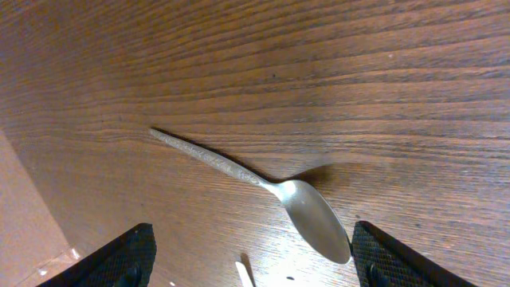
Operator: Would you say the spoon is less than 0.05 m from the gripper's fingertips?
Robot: yes
